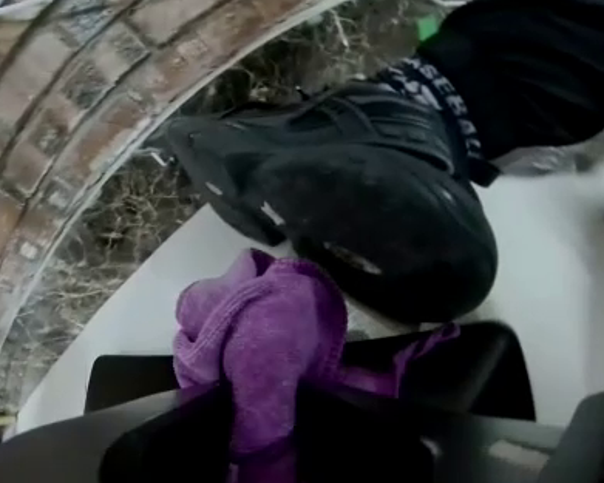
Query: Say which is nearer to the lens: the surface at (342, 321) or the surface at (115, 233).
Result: The surface at (342, 321)
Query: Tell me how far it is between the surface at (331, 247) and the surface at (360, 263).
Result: Approximately 0.019m
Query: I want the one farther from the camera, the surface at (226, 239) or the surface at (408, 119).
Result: The surface at (226, 239)
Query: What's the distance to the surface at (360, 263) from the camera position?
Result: Approximately 0.119m
